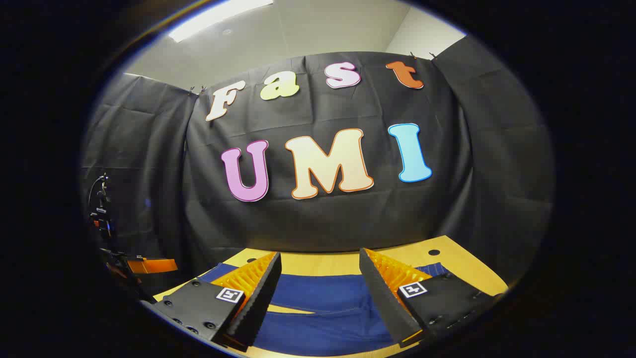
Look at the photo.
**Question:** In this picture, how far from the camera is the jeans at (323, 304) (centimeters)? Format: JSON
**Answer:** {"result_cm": 31.6}

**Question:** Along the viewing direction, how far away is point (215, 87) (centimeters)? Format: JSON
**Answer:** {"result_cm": 74.1}

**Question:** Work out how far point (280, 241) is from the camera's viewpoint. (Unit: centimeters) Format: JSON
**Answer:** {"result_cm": 66.9}

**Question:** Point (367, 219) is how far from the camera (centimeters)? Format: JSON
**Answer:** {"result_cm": 61.7}

